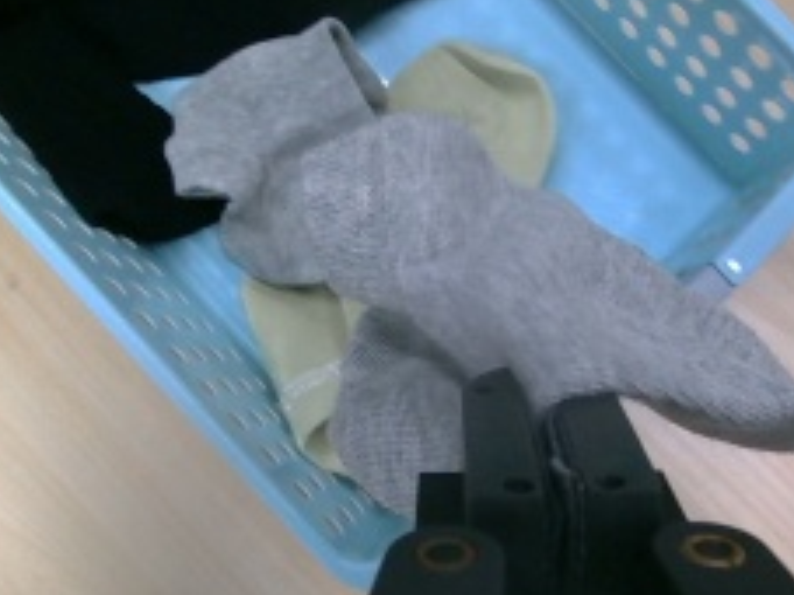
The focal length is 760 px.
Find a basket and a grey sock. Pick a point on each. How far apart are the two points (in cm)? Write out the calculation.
Basket: at (708, 110), depth ≈ 28.0 cm
Grey sock: at (292, 92), depth ≈ 27.4 cm
Difference in the image plane ≈ 15.2 cm
Depth difference = 28.0 − 27.4 = 0.6 cm
Total distance = √(difference in the image plane² + depth difference²) = √(15.2² + 0.6²) = 15.2 cm
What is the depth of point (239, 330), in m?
0.309
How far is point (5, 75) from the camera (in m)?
0.289
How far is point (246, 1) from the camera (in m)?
0.302
